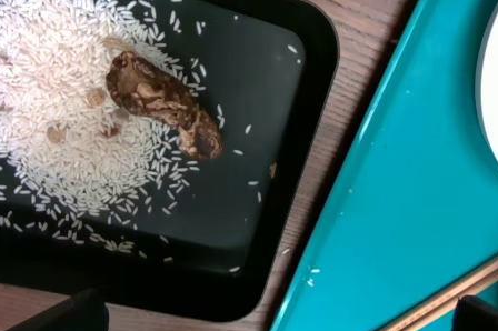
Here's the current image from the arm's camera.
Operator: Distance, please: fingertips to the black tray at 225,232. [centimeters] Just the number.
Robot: 15.2
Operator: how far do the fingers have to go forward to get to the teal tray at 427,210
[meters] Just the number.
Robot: 0.146
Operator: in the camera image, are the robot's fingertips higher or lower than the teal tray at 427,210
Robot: Lower.
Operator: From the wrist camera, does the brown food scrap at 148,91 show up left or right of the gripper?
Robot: left
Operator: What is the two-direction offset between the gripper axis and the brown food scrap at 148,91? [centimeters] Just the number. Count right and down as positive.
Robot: -6.9, -3.2
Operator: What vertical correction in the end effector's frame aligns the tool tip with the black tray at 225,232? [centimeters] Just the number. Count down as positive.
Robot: 6.5
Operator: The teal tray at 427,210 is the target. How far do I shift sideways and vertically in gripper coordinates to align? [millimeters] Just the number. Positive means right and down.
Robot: 102, 56
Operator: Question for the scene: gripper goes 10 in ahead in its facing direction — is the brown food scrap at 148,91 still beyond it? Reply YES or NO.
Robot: NO.
